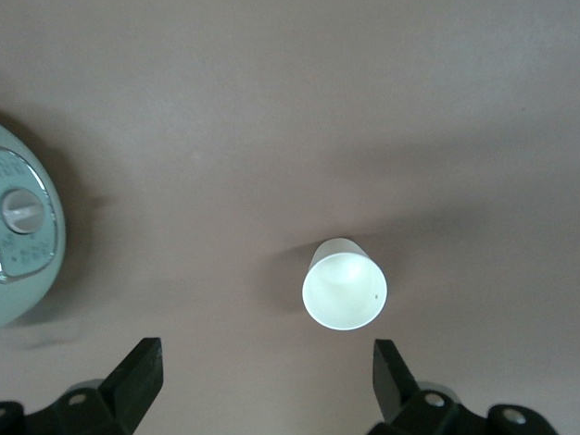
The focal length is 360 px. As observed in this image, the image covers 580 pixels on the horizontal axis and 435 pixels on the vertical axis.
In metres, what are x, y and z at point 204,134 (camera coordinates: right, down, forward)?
(-0.091, -0.088, 0.381)

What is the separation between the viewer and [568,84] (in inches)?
14.15

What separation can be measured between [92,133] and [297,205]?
23.4cm

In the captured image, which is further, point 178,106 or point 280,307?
point 280,307

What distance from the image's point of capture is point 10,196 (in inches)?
12.24

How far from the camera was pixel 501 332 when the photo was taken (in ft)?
1.384

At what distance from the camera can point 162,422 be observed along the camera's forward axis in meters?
0.465

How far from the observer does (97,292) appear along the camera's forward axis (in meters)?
0.425

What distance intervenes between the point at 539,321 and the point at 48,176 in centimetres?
57.4

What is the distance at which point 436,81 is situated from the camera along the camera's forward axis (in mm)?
362

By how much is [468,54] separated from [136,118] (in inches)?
13.57

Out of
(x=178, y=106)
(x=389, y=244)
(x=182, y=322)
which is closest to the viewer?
(x=178, y=106)

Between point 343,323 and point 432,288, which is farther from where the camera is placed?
point 432,288

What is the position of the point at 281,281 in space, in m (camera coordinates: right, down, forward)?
(-0.010, 0.075, 0.416)

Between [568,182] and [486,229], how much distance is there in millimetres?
96

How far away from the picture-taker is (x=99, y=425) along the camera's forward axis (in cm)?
8.8

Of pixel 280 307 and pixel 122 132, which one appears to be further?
pixel 280 307

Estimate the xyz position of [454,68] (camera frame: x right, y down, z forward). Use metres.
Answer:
(0.165, -0.150, 0.359)

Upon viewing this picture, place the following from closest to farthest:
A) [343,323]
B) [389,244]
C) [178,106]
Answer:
[343,323], [178,106], [389,244]

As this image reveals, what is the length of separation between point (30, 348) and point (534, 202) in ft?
2.041

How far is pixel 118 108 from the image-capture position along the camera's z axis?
1.237 feet

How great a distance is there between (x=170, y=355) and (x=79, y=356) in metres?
0.118

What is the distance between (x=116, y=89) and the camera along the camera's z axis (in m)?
0.373
